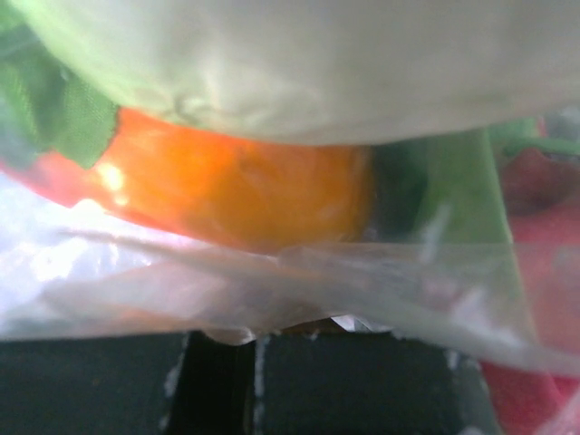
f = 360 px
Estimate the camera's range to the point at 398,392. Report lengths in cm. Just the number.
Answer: 3.0
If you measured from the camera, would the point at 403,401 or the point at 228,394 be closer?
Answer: point at 403,401
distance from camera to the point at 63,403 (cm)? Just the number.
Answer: 2.9
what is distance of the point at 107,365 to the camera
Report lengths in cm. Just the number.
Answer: 3.1
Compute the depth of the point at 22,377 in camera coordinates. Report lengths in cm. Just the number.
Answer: 3.0
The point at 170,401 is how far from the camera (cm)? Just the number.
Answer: 3.4
